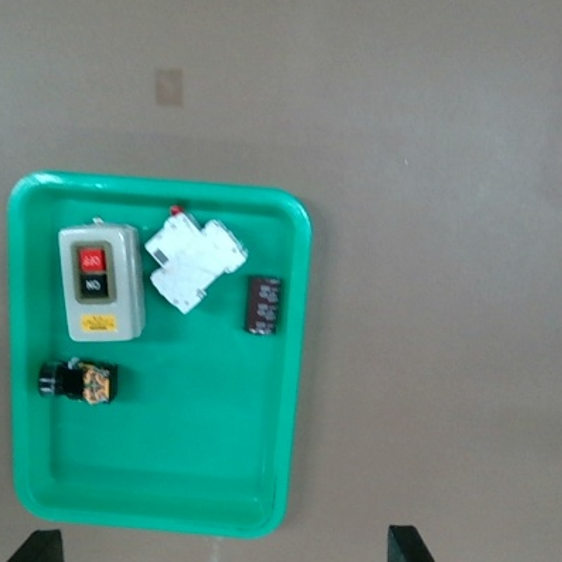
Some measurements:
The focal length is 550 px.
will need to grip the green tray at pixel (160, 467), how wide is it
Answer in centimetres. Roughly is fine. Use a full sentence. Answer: Side to side, the width of the green tray at pixel (160, 467) is about 26 cm.
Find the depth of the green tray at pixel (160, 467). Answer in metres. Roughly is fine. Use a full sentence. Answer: The camera sees the green tray at pixel (160, 467) at a depth of 0.55 m.
